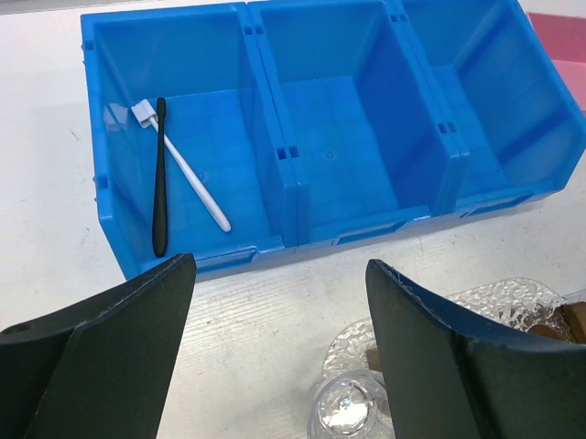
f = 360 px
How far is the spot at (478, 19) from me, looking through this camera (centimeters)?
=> 42.6 cm
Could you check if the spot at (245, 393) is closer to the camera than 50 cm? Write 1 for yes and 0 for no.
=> 1
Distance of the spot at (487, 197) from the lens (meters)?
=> 0.374 m
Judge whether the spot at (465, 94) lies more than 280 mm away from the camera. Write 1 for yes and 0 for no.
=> 1
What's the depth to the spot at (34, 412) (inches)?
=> 2.4 in
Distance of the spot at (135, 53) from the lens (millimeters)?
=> 358 mm
